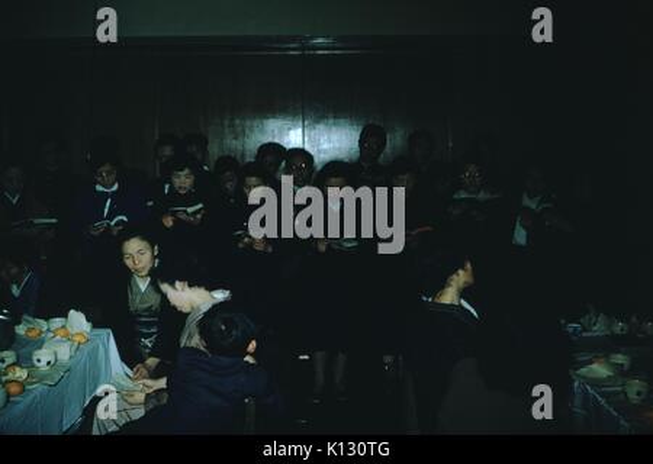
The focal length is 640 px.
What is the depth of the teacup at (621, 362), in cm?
265.6
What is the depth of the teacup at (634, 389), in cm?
231.8
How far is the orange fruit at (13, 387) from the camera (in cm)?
232.8
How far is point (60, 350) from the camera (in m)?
2.738
